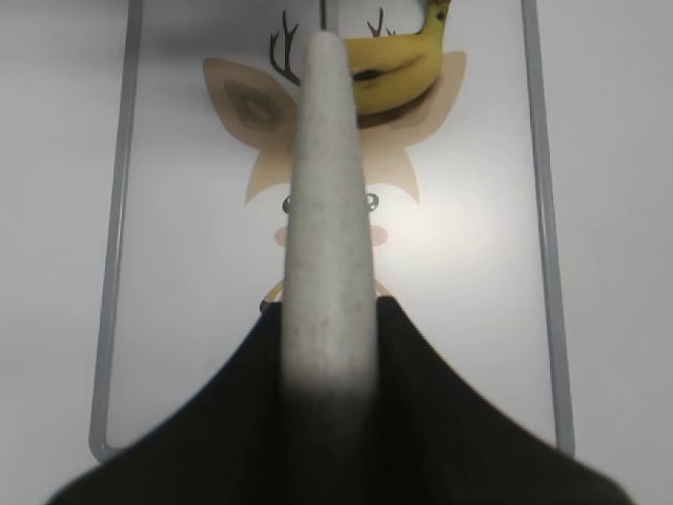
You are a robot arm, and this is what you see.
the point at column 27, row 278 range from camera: 27 centimeters
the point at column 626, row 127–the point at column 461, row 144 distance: 8 centimeters
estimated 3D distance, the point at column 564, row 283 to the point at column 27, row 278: 27 centimeters
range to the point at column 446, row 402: 8 centimeters
